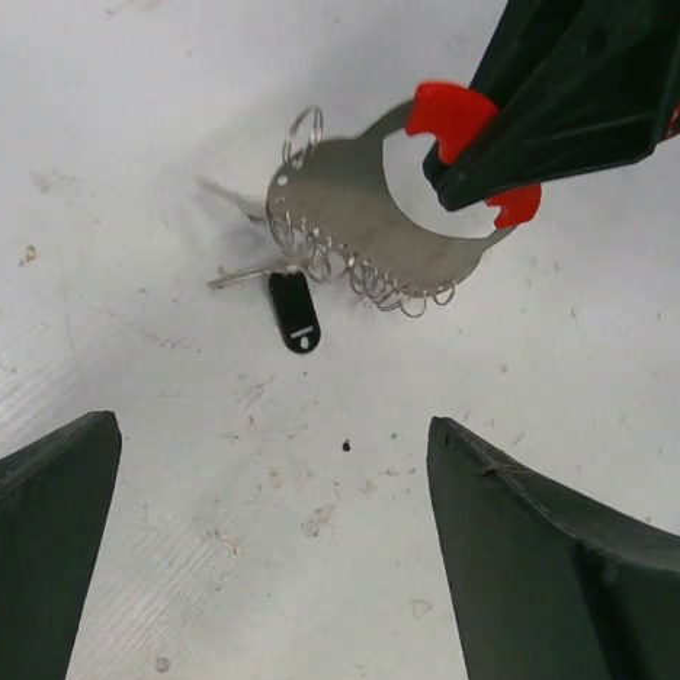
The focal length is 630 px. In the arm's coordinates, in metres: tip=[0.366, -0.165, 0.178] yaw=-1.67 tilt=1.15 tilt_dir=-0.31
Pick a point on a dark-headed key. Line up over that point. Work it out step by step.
Dark-headed key: pixel (294, 310)
Spot straight below the gripper: (140, 459)
Gap right in the image ≈ 0.075 m
Gap up in the image ≈ 0.080 m
Image right, in the arm's axes = (cos(yaw), sin(yaw)) = (cos(-1.67), sin(-1.67)) = (-0.099, -0.995)
Image up, in the arm's axes = (-sin(yaw), cos(yaw)) = (0.995, -0.099)
Move = gap right · image right + gap up · image up = 0.075 · (-0.099, -0.995) + 0.080 · (0.995, -0.099) = (0.072, -0.083) m
New position = tip + move = (0.366, -0.165) + (0.072, -0.083) = (0.438, -0.248) m
Distance to move = √(0.072² + (-0.083)²) = 0.110 m
Lined up before the move (within 0.02 m)? 0.110 ≥ 0.02, so no
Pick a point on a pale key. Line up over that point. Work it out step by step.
Pale key: pixel (240, 273)
Spot straight below the gripper: (140, 459)
Gap right in the image ≈ 0.046 m
Gap up in the image ≈ 0.098 m
Image right, in the arm's axes = (cos(yaw), sin(yaw)) = (cos(-1.67), sin(-1.67)) = (-0.099, -0.995)
Image up, in the arm's axes = (-sin(yaw), cos(yaw)) = (0.995, -0.099)
Move = gap right · image right + gap up · image up = 0.046 · (-0.099, -0.995) + 0.098 · (0.995, -0.099) = (0.093, -0.055) m
New position = tip + move = (0.366, -0.165) + (0.093, -0.055) = (0.459, -0.220) m
Distance to move = √(0.093² + (-0.055)²) = 0.108 m
Lined up before the move (within 0.02 m)? 0.108 ≥ 0.02, so no
